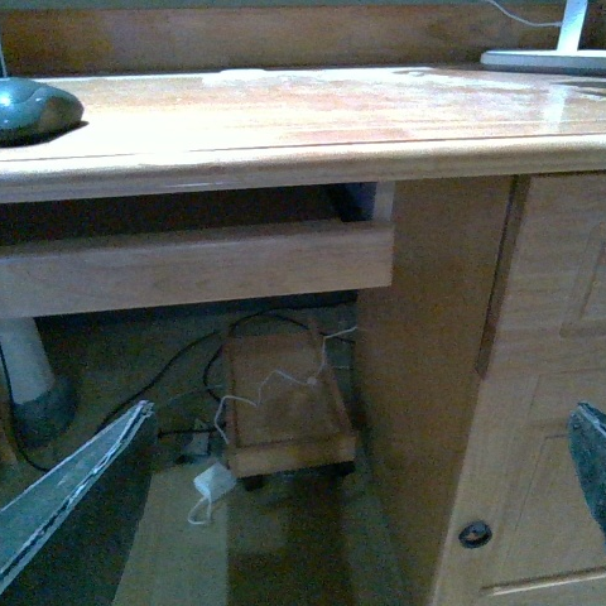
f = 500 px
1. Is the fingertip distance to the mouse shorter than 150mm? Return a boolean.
False
